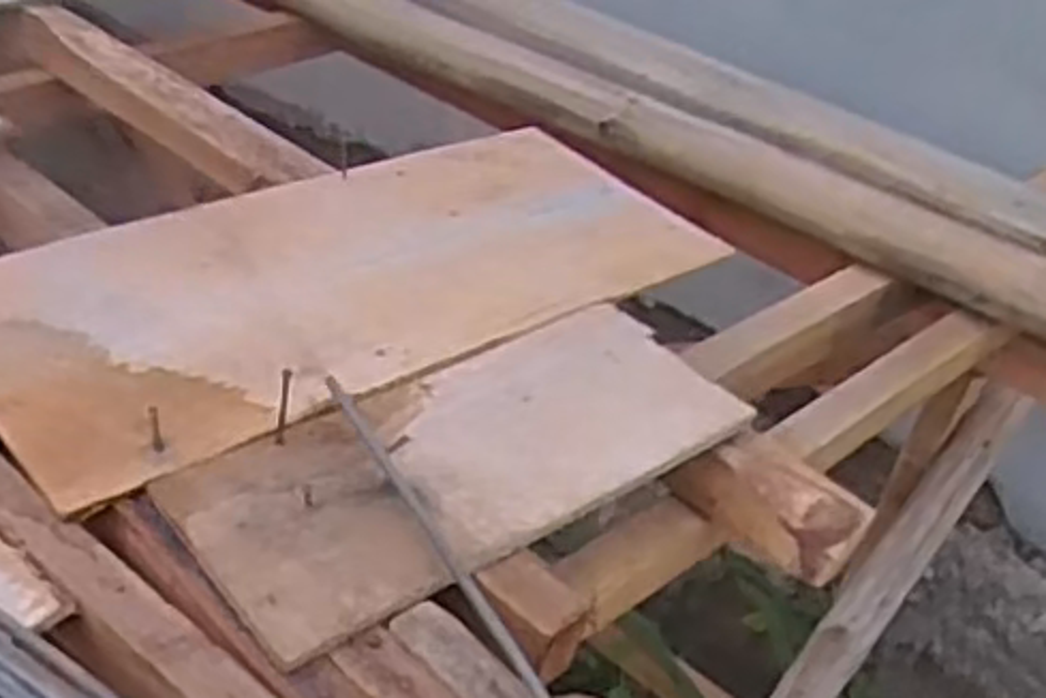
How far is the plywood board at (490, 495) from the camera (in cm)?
73.8
